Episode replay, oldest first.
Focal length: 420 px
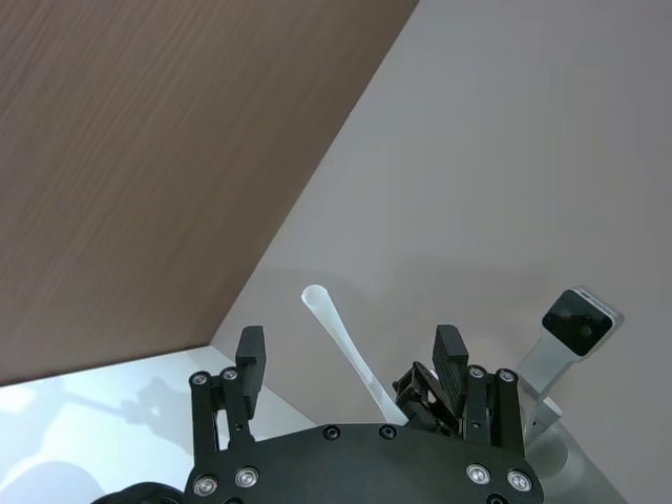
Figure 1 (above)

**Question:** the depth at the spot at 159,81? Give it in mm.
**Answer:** 392 mm

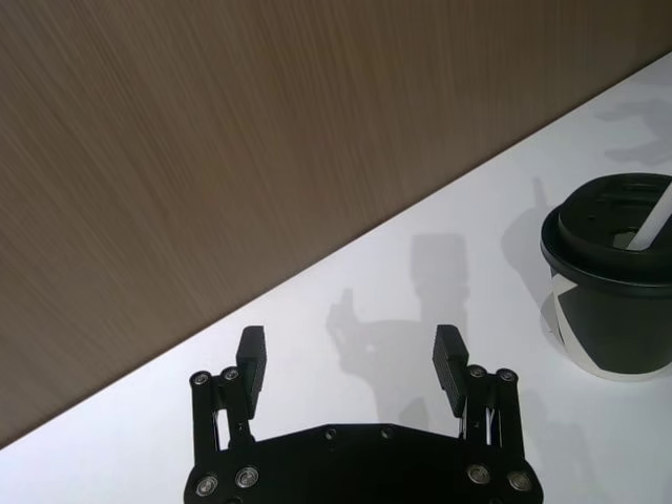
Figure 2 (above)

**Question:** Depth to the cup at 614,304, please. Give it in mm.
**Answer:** 209 mm

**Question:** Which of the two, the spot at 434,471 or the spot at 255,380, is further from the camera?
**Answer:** The spot at 255,380

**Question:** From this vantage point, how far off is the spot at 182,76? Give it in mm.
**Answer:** 315 mm

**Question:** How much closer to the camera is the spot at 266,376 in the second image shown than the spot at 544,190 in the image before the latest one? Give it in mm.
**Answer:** 386 mm

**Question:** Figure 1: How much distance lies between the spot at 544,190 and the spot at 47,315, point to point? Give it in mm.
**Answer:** 771 mm

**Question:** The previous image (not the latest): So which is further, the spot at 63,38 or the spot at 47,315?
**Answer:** The spot at 47,315

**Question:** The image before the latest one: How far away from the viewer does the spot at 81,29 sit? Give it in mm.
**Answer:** 304 mm

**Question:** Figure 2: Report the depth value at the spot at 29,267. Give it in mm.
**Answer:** 319 mm

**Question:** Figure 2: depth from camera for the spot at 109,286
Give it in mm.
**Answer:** 356 mm

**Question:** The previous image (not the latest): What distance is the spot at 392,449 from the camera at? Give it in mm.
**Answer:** 102 mm

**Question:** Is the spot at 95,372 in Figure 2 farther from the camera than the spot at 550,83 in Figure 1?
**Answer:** No

